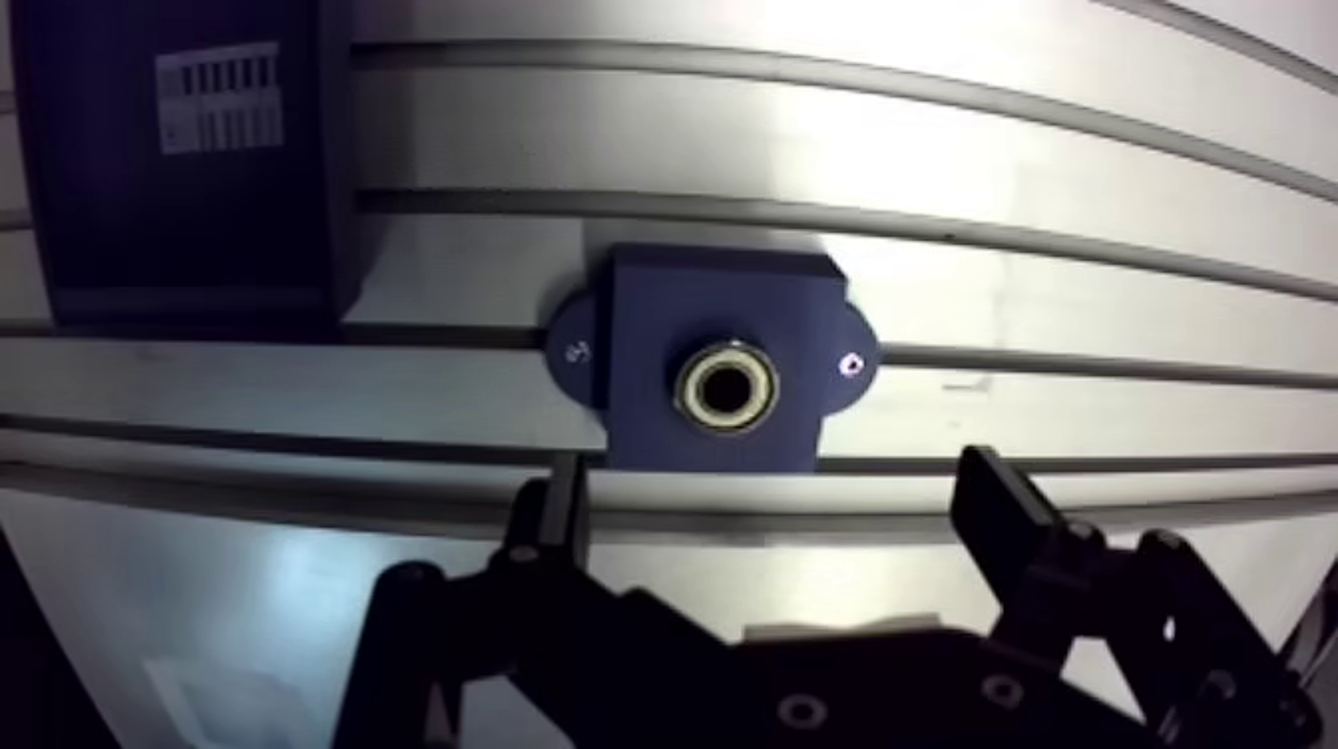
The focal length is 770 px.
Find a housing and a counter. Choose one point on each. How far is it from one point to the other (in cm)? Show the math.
Housing: at (658, 409), depth ≈ 25.5 cm
Counter: at (1034, 158), depth ≈ 24.1 cm
Offset across the image ≈ 16.3 cm
Depth offset = 25.5 - 24.1 = 1.4 cm
Distance = sqrt(offset across the image^2 + depth offset^2) = sqrt(16.3^2 + 1.4^2) = 16.4 cm
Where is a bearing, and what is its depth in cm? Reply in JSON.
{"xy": [727, 385], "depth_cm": 24.9}
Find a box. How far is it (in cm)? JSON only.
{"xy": [178, 198], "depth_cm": 23.1}
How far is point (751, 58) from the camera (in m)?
0.231
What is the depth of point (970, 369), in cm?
28.2
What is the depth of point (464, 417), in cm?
28.4
